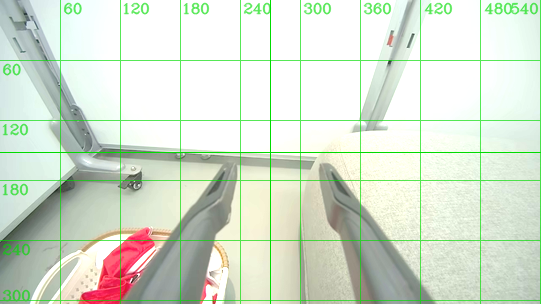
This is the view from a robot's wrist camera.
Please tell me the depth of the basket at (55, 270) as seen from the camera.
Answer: The depth is 33.4 cm.
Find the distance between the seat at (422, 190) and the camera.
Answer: 26.6 cm.
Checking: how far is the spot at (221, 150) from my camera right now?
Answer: I'd estimate 78.3 cm.
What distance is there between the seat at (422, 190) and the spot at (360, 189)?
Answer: Looks like 7.6 cm.
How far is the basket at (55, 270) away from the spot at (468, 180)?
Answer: 66.6 cm or so.
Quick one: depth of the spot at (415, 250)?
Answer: Approximately 20.9 cm.
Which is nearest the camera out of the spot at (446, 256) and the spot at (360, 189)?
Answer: Looks like the spot at (446, 256).
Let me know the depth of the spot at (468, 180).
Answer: Looks like 27.4 cm.
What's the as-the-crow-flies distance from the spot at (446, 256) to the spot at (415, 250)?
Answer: The distance is about 2.7 cm.
